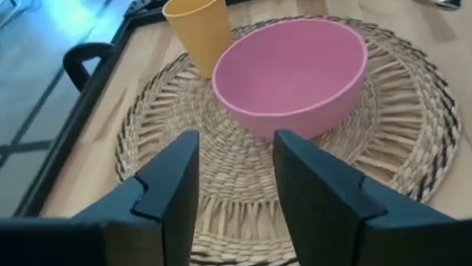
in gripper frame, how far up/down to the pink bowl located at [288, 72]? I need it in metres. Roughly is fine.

You'd move 0.07 metres down.

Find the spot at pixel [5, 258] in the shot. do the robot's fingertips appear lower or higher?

In the shot, the robot's fingertips appear higher than the spot at pixel [5, 258].

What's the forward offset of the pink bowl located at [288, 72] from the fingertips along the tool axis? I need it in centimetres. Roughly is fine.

Looks like 31 centimetres.

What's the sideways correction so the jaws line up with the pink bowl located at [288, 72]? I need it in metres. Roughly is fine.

Something like 0.09 metres right.

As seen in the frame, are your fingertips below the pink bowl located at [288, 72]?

Yes.

